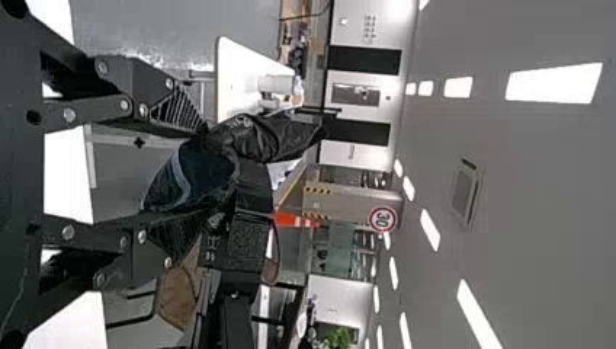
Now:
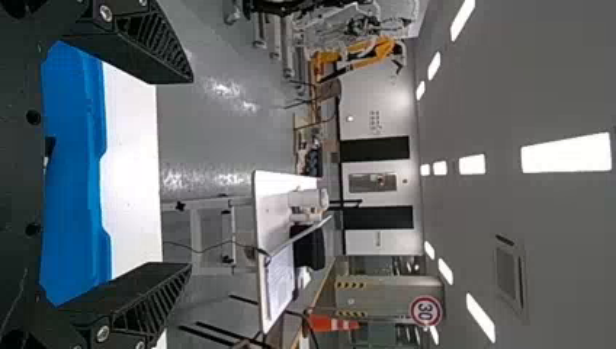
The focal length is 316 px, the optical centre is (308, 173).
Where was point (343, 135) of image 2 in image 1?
[334, 40]
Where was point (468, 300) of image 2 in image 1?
[423, 214]
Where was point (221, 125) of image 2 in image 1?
out of view
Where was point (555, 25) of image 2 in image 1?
out of view
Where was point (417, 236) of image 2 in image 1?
[389, 154]
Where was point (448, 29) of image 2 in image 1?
out of view
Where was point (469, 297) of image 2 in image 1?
[425, 212]
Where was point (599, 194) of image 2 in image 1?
[569, 126]
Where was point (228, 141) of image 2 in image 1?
[201, 16]
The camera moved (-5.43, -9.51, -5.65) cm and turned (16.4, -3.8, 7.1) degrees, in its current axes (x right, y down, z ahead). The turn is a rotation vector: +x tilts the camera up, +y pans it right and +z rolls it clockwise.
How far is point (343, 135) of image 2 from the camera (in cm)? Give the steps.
In image 1: (334, 40)
Lens distortion: small
With the camera's turn undone = (334, 40) rotated by (-16.4, 3.8, -7.1) degrees = (342, 134)
Shift in x = 342 - 343 = -1 px, too small to triangulate
Estimated depth: about 934.2 cm
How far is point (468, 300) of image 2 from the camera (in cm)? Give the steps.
In image 1: (423, 214)
Lens distortion: small
With the camera's turn undone = (423, 214) rotated by (-16.4, 3.8, -7.1) degrees = (468, 297)
Shift in y = 297 - 300 = -3 px, too small to triangulate
Estimated depth: about 542.5 cm
